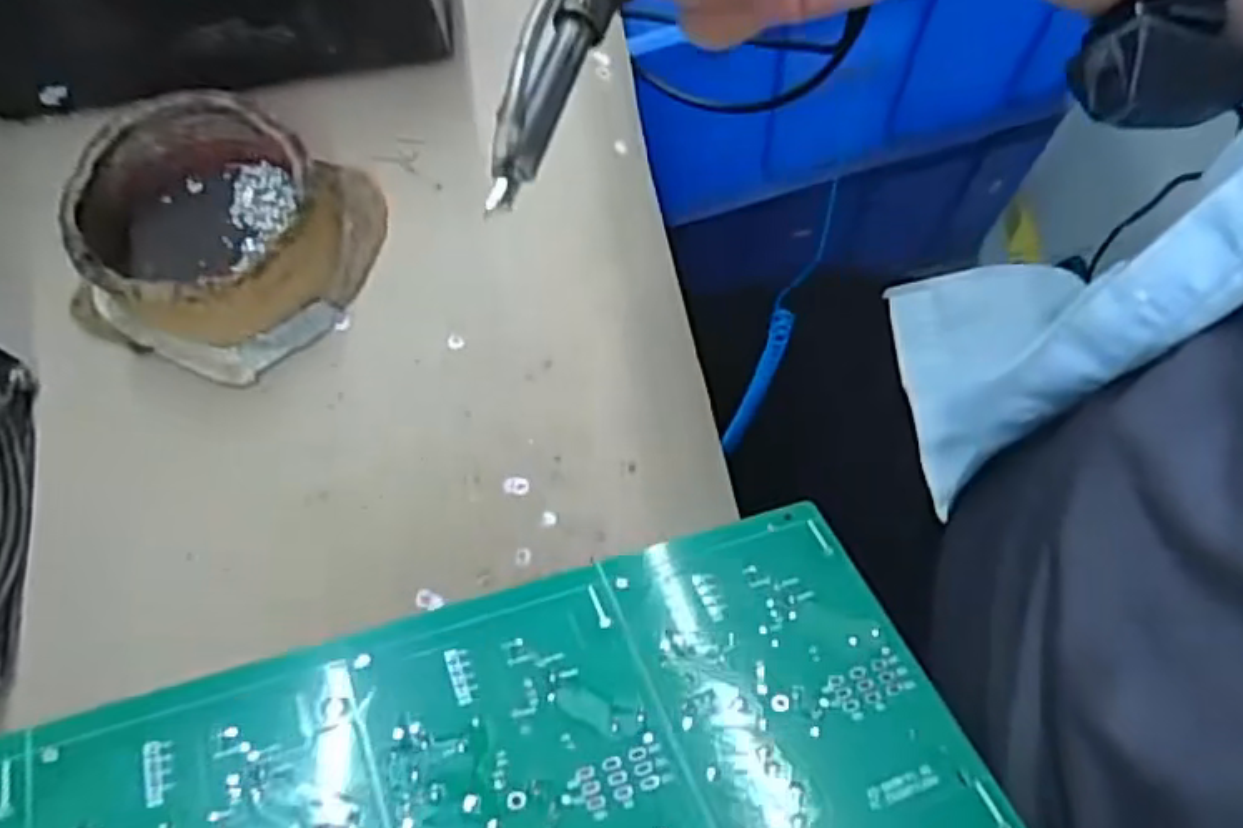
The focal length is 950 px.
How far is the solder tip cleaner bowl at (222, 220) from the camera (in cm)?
34.2
